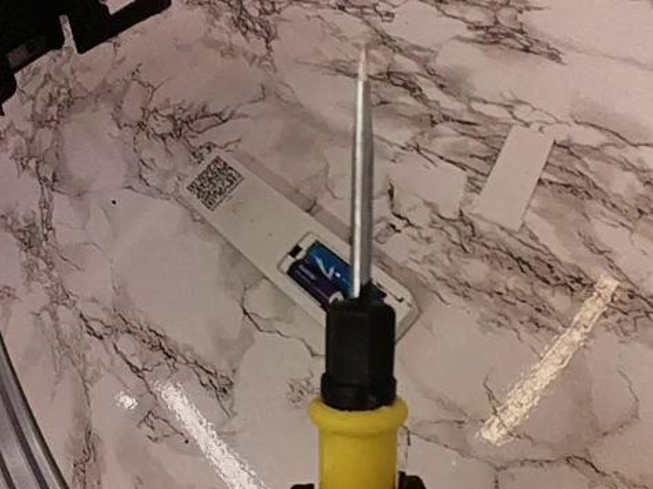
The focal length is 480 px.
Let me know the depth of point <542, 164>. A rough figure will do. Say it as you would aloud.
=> nine inches
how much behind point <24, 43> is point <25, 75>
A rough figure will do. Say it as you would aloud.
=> twelve inches
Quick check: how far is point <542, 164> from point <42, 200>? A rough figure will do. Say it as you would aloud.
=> fourteen inches
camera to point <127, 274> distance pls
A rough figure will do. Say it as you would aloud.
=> eleven inches
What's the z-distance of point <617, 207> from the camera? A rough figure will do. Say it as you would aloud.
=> eight inches
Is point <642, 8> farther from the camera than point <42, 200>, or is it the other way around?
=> point <42, 200>
